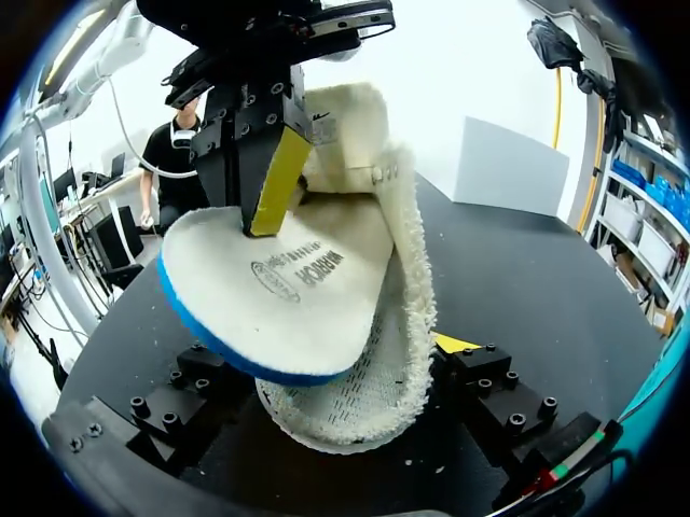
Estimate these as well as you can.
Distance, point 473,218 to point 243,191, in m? about 0.301 m
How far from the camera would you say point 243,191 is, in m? about 0.072 m
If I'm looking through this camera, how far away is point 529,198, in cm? about 31.5 cm
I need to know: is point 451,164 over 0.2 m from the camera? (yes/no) yes
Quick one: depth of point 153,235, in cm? about 180.0 cm
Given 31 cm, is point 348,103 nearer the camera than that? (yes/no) yes
